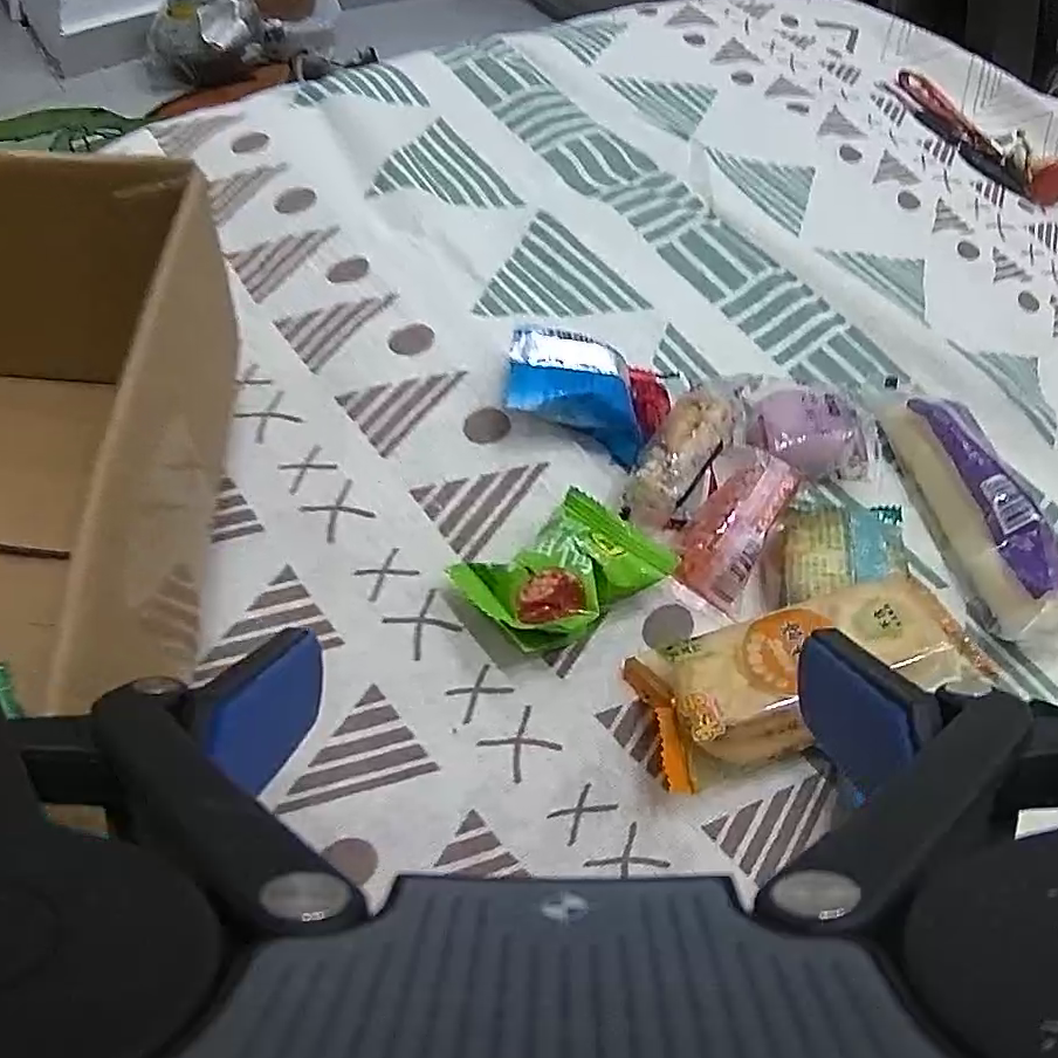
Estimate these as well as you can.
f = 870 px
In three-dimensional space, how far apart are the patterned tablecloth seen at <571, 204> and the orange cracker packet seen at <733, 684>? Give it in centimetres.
24.5
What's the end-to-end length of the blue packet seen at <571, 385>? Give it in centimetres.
4.8
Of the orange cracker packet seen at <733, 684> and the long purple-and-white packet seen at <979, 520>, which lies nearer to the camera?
orange cracker packet
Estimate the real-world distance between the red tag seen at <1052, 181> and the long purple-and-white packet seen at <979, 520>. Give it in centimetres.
36.4
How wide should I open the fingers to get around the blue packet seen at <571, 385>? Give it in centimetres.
3.1
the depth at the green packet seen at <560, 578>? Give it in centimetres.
24.1
